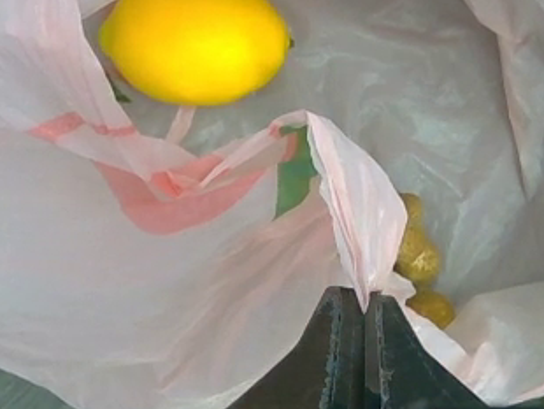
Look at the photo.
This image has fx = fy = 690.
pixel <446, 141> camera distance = 38.8 cm.
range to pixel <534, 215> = 38.3 cm.
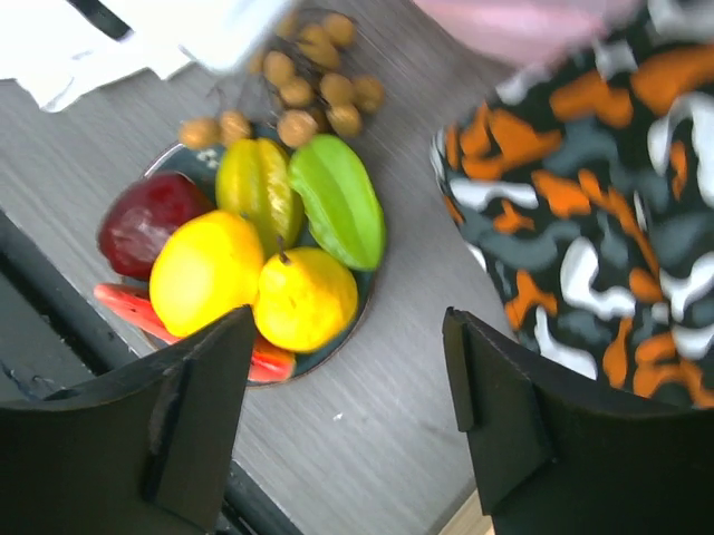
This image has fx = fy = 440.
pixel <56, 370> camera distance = 39.2 cm.
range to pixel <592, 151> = 24.4 cm.
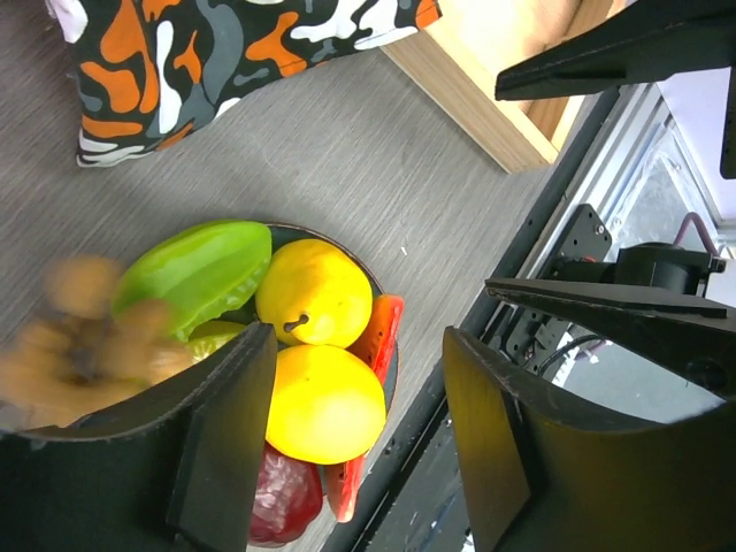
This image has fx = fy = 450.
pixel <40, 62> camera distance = 25.8 cm.
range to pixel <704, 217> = 65.0 cm.
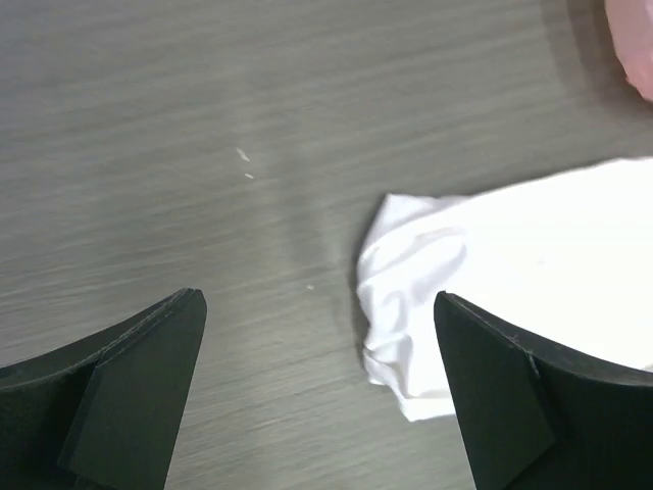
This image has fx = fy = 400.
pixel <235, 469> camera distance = 32.1 cm.
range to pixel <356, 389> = 33.0 cm.
